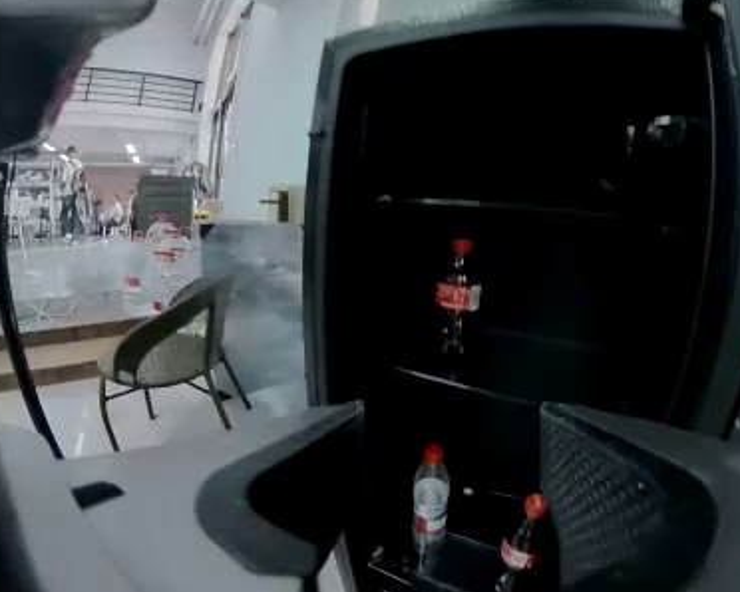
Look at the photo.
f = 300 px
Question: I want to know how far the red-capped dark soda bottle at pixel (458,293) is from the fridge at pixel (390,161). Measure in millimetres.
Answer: 192 millimetres

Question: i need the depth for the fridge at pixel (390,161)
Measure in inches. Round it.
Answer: 14 inches

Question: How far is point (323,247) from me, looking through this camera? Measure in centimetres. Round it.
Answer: 31 centimetres

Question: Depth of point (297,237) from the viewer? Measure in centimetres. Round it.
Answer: 157 centimetres

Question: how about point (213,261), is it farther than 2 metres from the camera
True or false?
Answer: false

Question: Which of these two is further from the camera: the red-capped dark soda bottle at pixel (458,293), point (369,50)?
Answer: the red-capped dark soda bottle at pixel (458,293)

